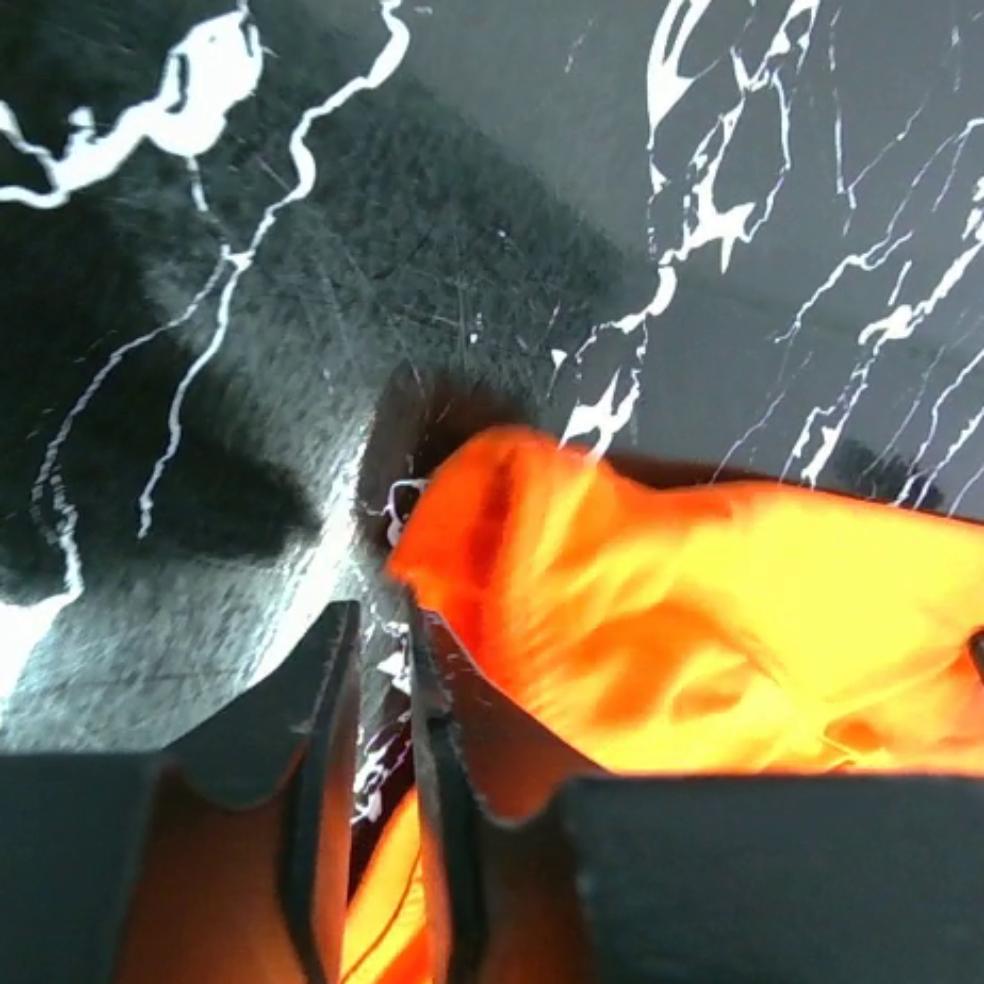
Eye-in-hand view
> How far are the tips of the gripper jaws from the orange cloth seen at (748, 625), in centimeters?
roughly 12.4 cm
